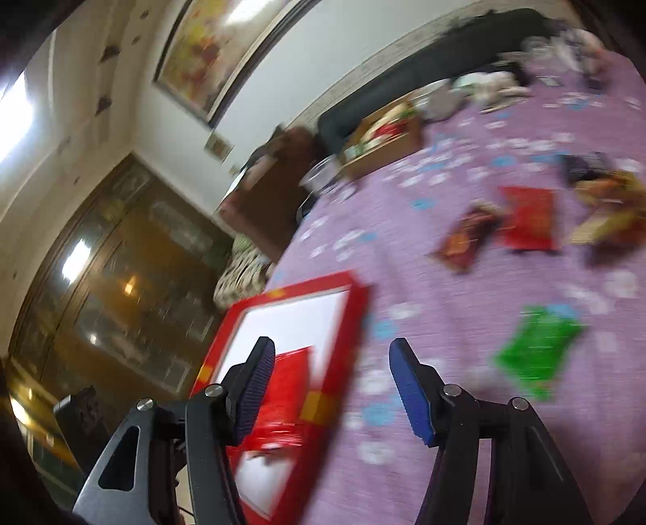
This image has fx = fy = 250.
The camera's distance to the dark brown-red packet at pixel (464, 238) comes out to 185 mm.
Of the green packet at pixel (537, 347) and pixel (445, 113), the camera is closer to the green packet at pixel (537, 347).
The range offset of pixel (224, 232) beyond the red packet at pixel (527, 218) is 3142 mm.
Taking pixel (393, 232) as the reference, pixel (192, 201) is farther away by 2710 mm.
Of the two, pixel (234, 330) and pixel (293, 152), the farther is pixel (293, 152).
